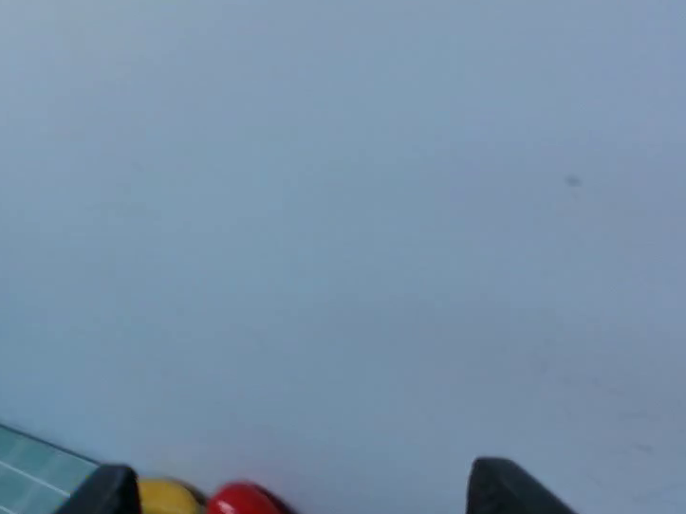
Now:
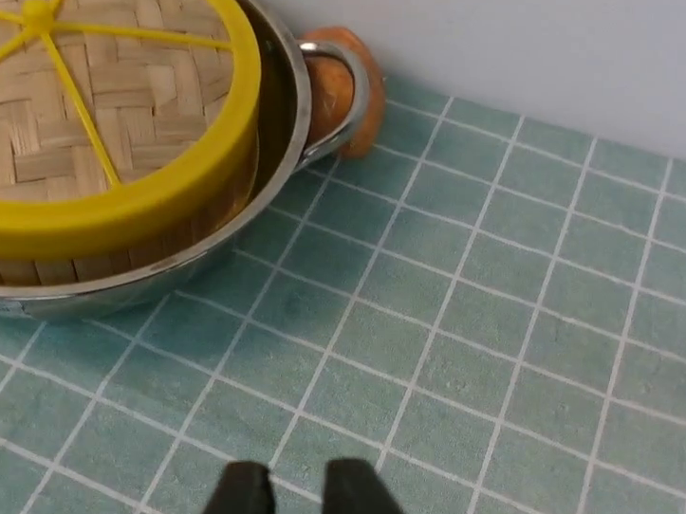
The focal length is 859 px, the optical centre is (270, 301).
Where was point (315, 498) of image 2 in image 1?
out of view
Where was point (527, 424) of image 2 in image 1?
out of view
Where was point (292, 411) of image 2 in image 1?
out of view
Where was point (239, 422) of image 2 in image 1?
out of view
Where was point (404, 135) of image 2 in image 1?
out of view
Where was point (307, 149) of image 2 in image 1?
out of view
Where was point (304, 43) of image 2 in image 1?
out of view
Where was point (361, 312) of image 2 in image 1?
out of view
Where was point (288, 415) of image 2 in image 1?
out of view
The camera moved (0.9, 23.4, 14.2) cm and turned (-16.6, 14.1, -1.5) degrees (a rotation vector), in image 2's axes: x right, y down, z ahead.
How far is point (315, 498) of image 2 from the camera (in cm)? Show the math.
Match in image 1: out of view, so can't triangulate
Estimated depth ~ 41.5 cm
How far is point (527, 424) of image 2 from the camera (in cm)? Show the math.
Match in image 1: out of view, so can't triangulate
Estimated depth ~ 44.3 cm
